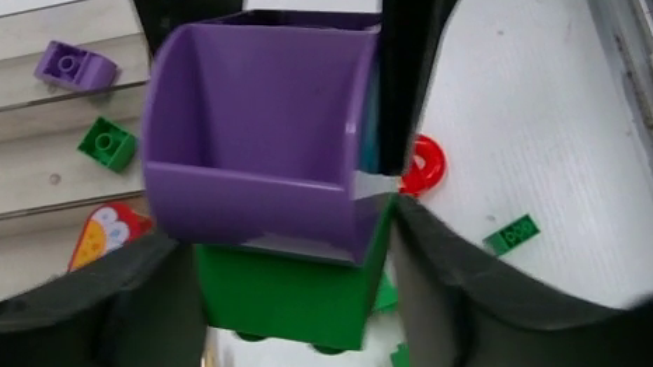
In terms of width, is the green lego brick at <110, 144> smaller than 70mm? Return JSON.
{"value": true}
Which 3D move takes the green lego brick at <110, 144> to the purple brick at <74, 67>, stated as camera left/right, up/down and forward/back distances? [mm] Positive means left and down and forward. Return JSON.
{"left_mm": 33, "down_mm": -62, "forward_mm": 11}
